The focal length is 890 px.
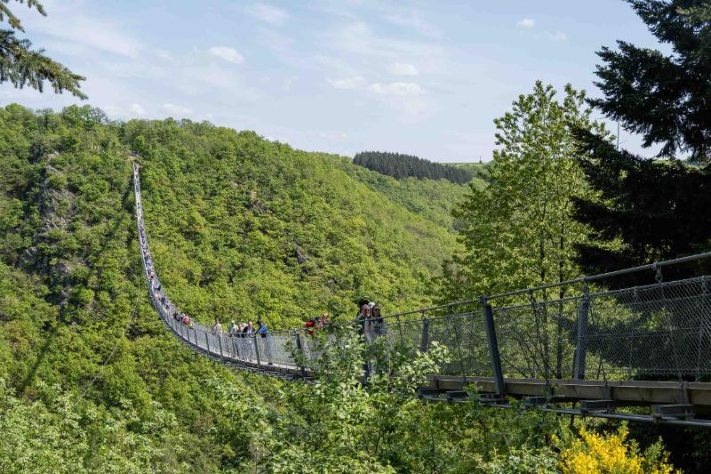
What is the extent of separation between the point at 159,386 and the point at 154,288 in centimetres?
2364

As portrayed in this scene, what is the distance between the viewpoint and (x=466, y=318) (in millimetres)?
9164

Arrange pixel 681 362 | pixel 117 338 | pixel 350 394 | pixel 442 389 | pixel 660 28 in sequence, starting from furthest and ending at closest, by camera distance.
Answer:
pixel 117 338
pixel 660 28
pixel 442 389
pixel 350 394
pixel 681 362

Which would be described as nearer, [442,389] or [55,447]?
[442,389]

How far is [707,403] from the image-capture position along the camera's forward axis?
6.18m

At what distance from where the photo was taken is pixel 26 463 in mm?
20516

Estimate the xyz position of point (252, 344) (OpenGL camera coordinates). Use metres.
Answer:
(-2.20, -2.30, -19.14)

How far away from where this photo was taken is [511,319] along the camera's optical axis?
849 cm

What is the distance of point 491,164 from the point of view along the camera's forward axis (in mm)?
25844

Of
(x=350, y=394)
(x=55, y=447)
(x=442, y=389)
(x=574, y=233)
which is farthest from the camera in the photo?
(x=55, y=447)

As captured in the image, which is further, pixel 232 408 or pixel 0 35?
pixel 232 408

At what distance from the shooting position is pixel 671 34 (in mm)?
13641

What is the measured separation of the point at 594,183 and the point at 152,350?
5845 cm

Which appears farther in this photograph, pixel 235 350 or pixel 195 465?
pixel 195 465

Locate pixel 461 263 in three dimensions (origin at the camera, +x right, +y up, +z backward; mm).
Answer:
(2611, -656, -21969)

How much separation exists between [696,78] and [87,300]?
6755 cm

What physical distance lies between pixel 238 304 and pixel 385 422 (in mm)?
70163

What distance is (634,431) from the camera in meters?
12.3

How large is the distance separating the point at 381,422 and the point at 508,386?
4.19ft

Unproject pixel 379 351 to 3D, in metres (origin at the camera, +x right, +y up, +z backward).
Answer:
(0.22, -1.09, -8.48)

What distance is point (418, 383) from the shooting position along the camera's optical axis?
9.37m

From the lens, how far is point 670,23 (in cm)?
1355

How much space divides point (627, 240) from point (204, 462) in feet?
142
